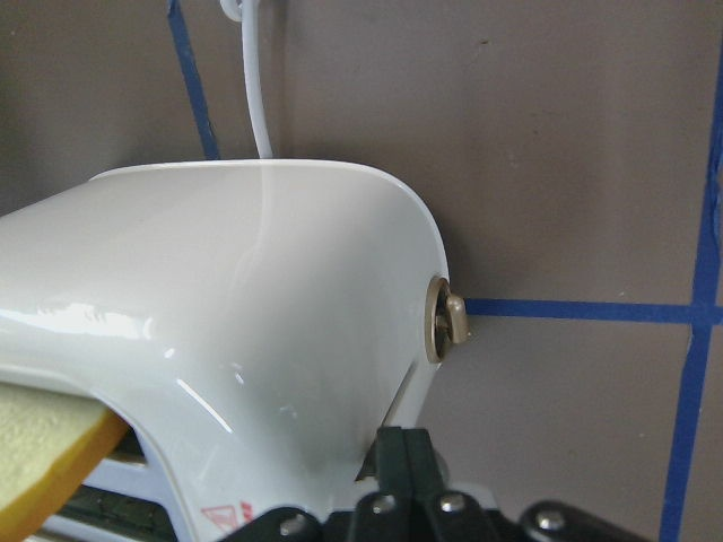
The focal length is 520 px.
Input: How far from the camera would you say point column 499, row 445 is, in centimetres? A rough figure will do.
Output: 31 cm
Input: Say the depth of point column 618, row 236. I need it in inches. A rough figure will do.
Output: 9 in
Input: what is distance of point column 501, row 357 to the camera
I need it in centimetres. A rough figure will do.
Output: 29 cm
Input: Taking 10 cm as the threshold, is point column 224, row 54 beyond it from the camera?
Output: Yes
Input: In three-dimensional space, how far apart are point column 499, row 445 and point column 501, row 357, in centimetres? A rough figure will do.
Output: 6 cm
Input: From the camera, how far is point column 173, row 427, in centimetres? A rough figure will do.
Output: 14 cm
